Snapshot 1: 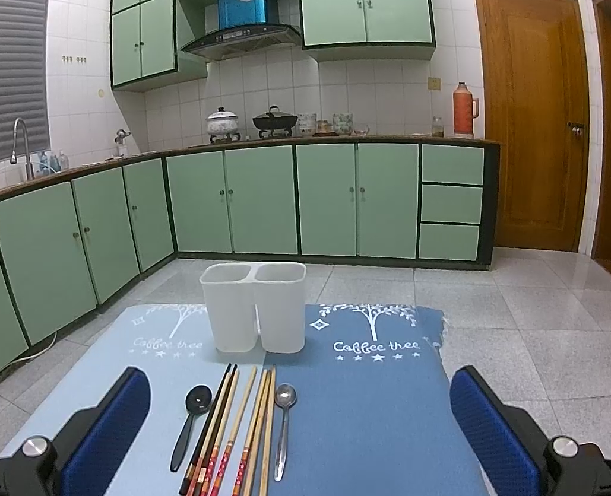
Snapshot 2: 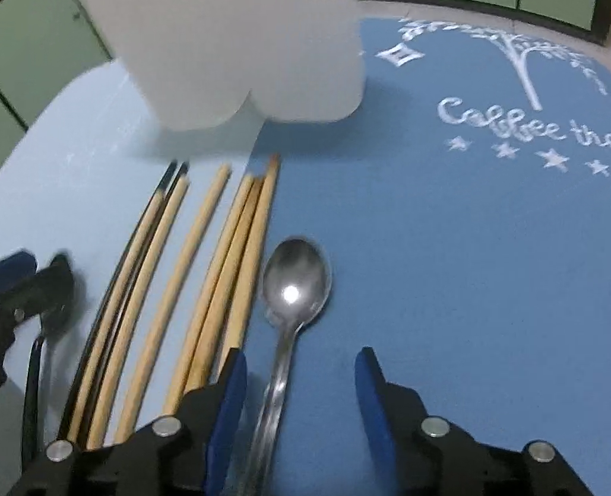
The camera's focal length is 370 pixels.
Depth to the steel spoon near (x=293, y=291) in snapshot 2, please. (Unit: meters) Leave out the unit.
0.14

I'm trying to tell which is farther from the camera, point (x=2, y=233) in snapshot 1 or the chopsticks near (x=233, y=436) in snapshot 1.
point (x=2, y=233) in snapshot 1

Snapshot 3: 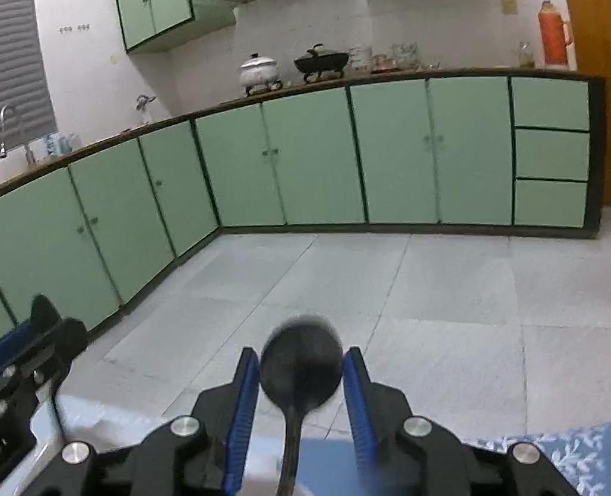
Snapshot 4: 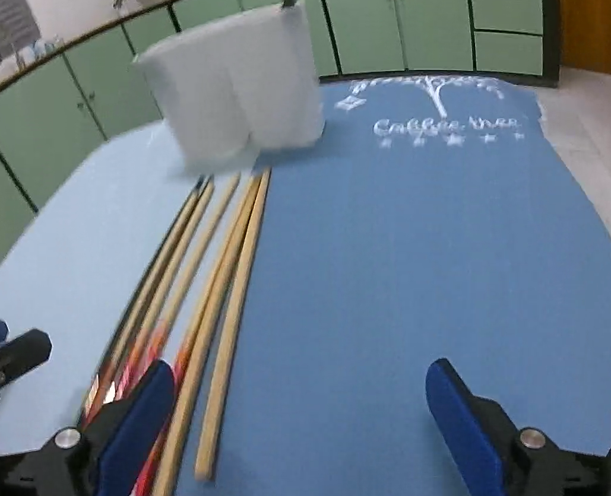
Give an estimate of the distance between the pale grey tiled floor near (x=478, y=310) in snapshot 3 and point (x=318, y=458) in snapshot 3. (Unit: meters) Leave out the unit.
1.07

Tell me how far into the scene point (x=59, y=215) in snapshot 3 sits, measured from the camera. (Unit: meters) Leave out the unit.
1.22

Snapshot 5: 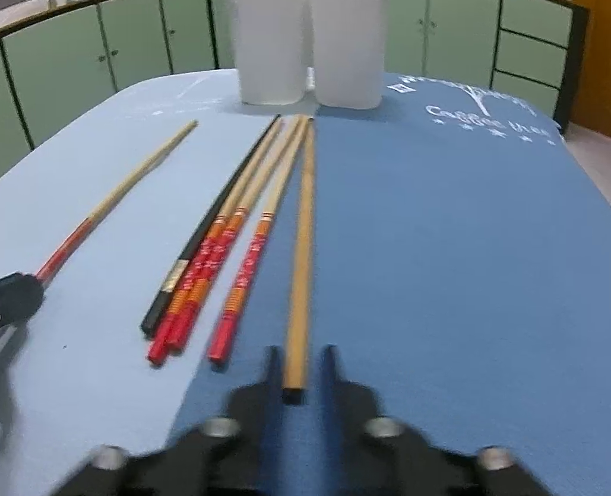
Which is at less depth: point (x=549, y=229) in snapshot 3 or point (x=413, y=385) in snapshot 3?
point (x=413, y=385) in snapshot 3

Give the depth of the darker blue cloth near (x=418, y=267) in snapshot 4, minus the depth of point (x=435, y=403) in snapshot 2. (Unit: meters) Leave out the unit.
0.07

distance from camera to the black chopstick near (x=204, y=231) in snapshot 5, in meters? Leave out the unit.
0.18

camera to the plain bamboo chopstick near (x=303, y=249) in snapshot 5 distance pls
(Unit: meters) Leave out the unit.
0.17

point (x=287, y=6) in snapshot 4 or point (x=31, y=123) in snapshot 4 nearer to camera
point (x=287, y=6) in snapshot 4

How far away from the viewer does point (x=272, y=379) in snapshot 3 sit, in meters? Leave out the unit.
0.11

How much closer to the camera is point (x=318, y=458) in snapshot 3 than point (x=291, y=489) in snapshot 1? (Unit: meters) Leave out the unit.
0.06

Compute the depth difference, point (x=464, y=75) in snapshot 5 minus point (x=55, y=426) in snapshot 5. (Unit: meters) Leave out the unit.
1.51

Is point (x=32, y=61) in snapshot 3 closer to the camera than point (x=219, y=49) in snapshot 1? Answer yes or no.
yes

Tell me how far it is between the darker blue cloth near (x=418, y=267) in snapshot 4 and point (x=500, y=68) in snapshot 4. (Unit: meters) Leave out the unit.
1.86

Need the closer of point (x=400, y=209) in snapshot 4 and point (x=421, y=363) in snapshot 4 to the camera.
point (x=421, y=363) in snapshot 4

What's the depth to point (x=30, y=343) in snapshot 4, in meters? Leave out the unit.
0.14

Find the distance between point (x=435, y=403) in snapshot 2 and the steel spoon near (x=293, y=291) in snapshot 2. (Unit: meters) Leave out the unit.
0.07

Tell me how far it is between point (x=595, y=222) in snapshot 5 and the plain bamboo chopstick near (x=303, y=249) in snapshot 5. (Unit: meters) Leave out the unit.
0.20

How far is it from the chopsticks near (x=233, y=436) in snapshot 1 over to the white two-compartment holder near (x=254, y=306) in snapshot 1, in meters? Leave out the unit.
0.20

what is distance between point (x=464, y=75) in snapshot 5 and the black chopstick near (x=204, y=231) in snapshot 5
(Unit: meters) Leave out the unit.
1.90

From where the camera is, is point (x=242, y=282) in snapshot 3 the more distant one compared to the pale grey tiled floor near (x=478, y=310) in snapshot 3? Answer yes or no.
yes

